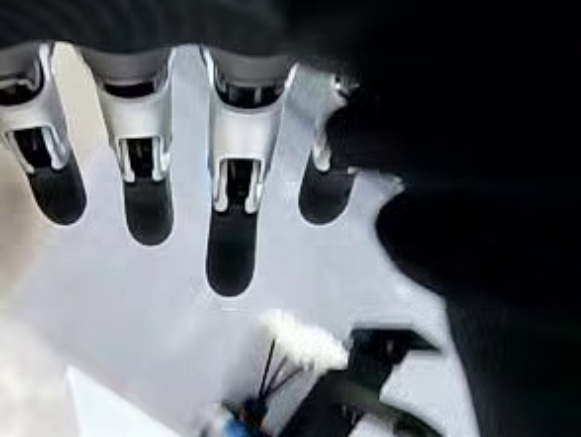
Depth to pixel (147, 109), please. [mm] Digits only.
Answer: 143
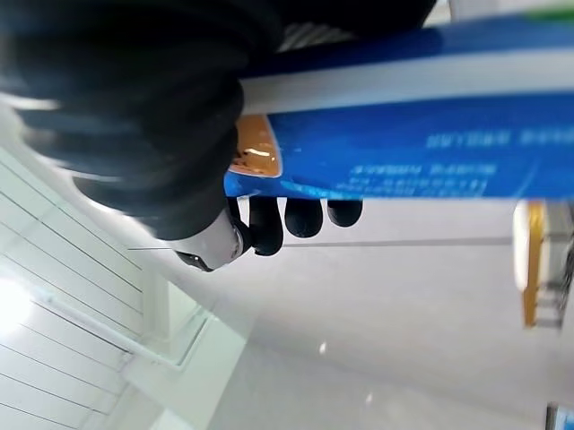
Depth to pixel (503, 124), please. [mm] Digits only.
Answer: 75
